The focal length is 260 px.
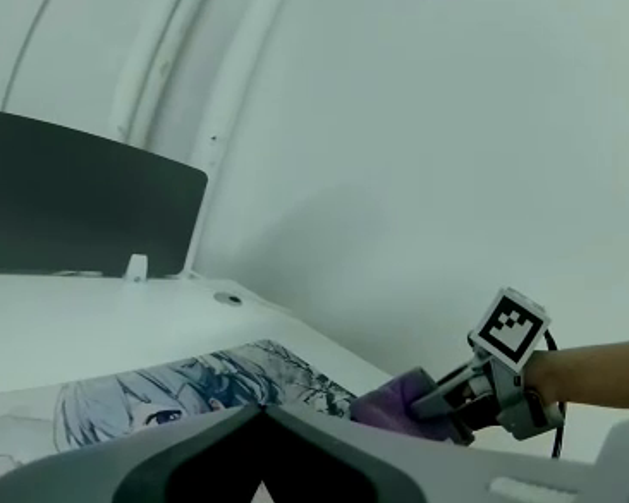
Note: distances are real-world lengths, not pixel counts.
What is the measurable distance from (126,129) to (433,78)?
66.1cm

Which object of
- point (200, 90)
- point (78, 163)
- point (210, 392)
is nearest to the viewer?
point (210, 392)

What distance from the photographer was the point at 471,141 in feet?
1.715

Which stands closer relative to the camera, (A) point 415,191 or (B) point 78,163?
(B) point 78,163

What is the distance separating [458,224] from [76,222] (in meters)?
0.715

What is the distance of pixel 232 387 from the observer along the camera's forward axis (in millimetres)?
272

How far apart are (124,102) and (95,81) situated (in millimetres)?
122

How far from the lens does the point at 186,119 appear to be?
0.552 m

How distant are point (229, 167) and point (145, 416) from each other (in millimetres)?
694

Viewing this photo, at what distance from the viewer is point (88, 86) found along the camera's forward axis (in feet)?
1.141

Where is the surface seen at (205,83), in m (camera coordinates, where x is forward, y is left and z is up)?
(0.558, 0.250, 0.429)

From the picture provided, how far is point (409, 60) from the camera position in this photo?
57.2cm

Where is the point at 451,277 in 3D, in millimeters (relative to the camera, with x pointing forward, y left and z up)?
(528, -285, -48)

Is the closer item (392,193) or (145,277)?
(145,277)

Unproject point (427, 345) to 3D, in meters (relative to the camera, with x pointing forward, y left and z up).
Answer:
(0.534, -0.249, -0.197)

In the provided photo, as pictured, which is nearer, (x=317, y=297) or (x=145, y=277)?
(x=145, y=277)

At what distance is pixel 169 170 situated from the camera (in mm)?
434

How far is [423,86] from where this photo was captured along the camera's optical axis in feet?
1.841

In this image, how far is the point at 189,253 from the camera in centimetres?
55.2

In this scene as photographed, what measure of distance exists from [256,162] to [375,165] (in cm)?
32.0

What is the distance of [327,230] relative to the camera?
62.6 cm

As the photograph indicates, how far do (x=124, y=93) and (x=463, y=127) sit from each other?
0.668 m

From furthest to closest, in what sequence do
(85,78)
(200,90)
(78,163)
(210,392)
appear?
(200,90), (85,78), (78,163), (210,392)
